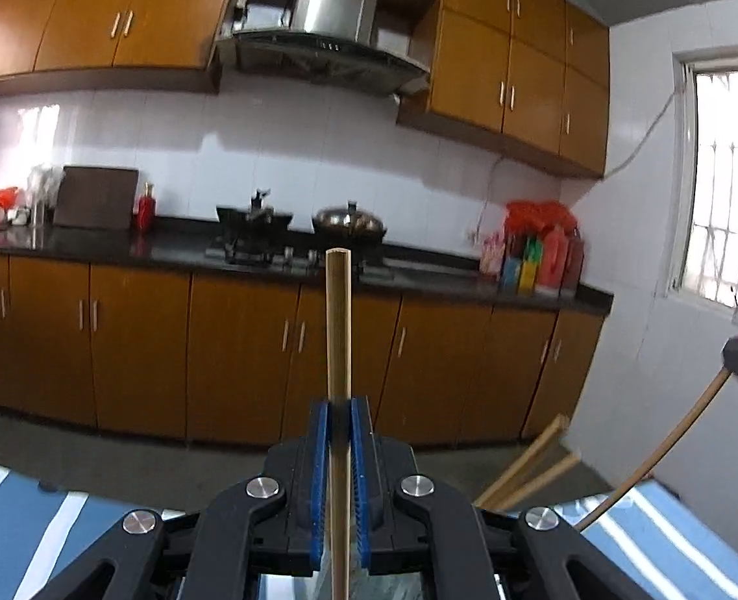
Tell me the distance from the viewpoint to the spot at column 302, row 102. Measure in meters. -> Roughly 1.726 m
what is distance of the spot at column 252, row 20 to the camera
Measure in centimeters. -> Roughly 153.6 cm
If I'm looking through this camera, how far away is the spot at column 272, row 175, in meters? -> Roughly 1.774 m
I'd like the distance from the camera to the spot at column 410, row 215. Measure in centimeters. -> Roughly 200.9 cm
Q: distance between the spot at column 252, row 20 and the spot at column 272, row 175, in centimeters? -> Roughly 81.6 cm
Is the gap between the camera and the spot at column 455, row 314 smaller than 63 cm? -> No
